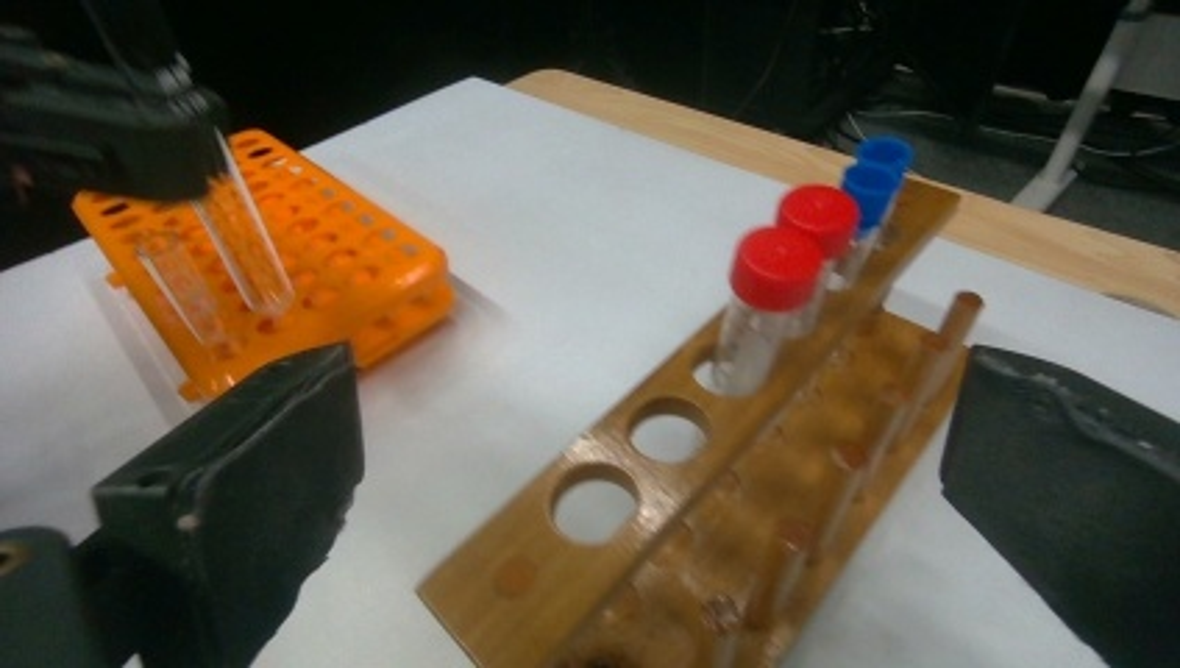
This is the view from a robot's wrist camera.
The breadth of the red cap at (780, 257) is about 1.9 centimetres.
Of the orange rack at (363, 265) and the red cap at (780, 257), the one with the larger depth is the orange rack.
